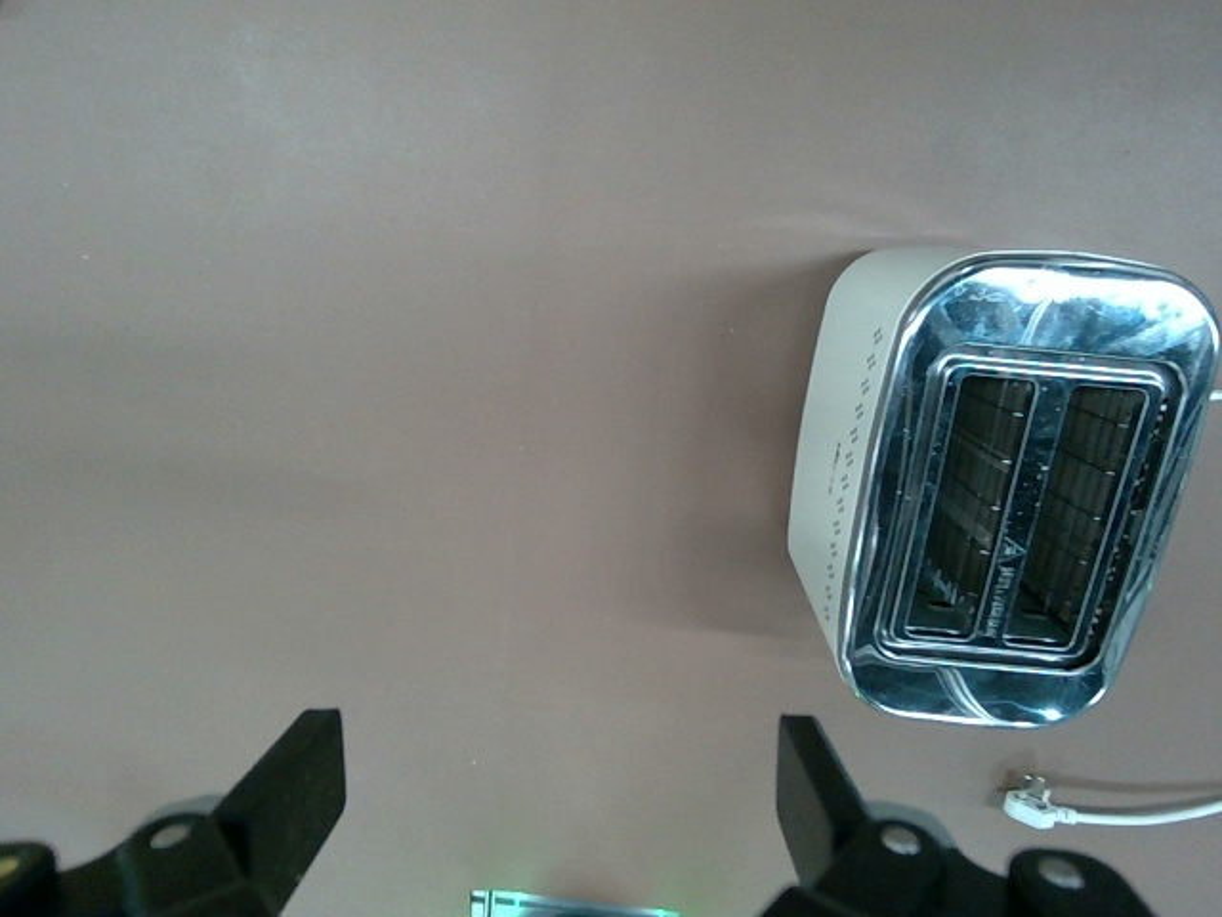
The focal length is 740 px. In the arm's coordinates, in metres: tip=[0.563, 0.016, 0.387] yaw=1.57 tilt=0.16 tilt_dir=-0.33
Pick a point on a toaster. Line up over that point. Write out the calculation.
Toaster: at (1011, 516)
Spot straight below the gripper: (623, 400)
Gap right in the picture: about 0.197 m
Gap up in the picture: about -0.024 m
Picture right, in the arm's axes = (cos(yaw), sin(yaw)) = (cos(1.57), sin(1.57)) = (0.001, 1.000)
Picture up, in the arm's axes = (-sin(yaw), cos(yaw)) = (-1.000, 0.001)
Move = gap right * picture right + gap up * picture up = 0.197 * (0.001, 1.000) + (-0.024) * (-1.000, 0.001) = (0.024, 0.197) m
New position = tip + move = (0.563, 0.016) + (0.024, 0.197) = (0.587, 0.213) m
Distance to move = sqrt(0.024^2 + 0.197^2) = 0.198 m
Already lined up (within 0.02 m)? 0.198 >= 0.02, so no
